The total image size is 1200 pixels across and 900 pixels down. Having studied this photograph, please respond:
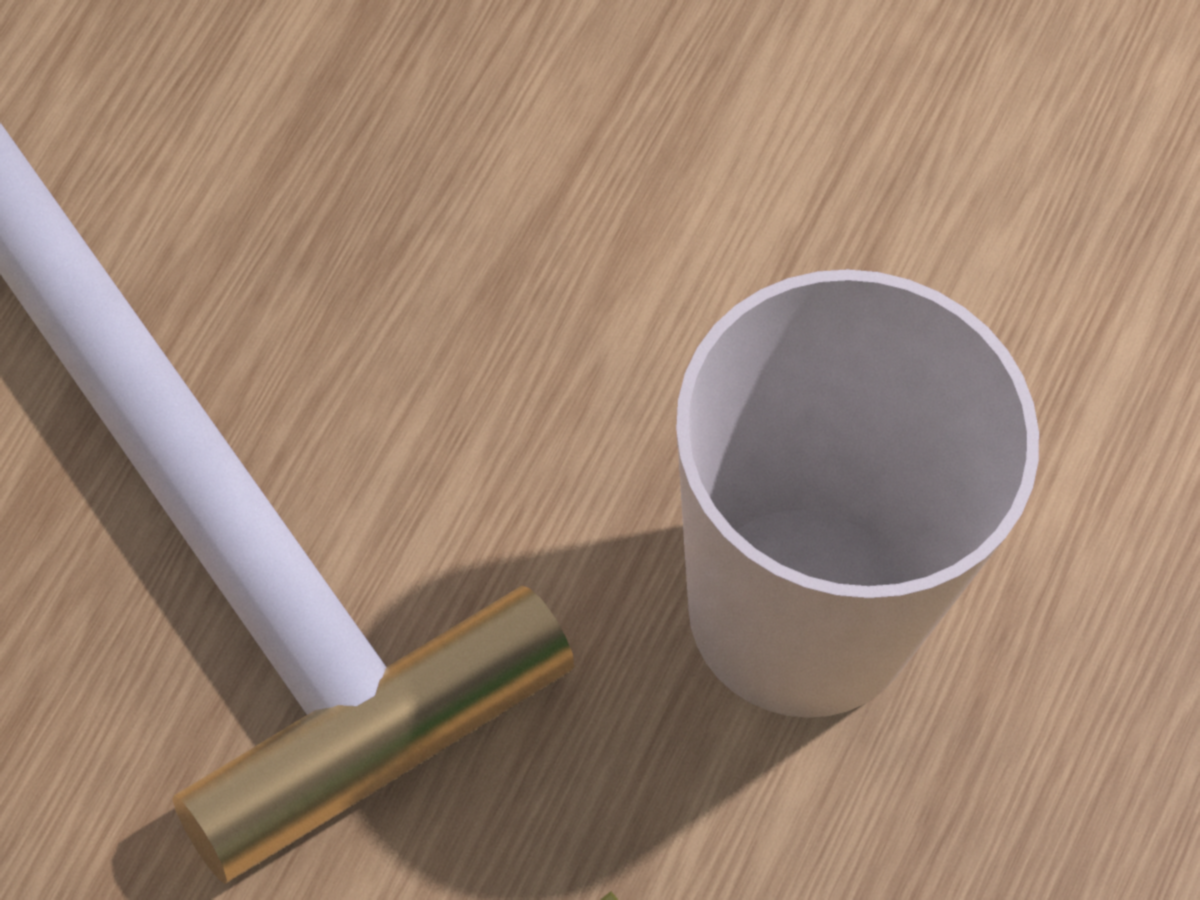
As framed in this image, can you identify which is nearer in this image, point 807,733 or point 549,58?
point 807,733

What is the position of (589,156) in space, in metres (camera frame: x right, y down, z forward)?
(-0.003, -0.086, 1.067)

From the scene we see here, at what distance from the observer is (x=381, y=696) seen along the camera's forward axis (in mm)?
961

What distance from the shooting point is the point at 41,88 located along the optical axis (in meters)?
1.064

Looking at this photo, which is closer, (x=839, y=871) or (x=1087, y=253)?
(x=839, y=871)

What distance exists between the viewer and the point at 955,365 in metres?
0.937

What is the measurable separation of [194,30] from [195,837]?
256 millimetres

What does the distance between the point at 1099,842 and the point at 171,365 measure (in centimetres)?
28.5

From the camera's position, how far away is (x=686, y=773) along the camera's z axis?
985mm

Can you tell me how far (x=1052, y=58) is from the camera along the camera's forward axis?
1.094m

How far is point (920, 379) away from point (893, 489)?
0.051 meters

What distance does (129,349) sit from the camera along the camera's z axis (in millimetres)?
1001

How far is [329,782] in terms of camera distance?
0.952 m

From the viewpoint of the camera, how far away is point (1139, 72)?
1094mm

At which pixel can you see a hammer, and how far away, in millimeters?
[263, 572], 974 millimeters

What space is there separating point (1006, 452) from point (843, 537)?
99mm

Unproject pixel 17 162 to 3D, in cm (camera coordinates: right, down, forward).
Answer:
(-16.4, -8.1, 102.6)
